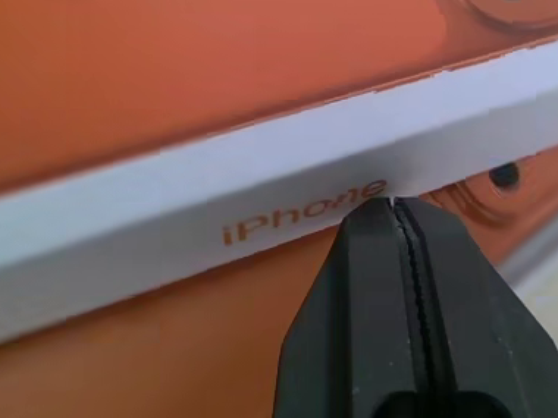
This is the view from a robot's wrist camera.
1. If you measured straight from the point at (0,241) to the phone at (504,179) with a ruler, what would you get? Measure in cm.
about 8.9 centimeters
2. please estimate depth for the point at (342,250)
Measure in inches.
about 3.0 inches
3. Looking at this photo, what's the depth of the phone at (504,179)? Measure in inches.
about 4.4 inches
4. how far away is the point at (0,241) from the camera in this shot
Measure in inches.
about 3.2 inches
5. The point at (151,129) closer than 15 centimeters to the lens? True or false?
true
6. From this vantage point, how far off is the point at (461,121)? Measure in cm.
about 9.0 centimeters
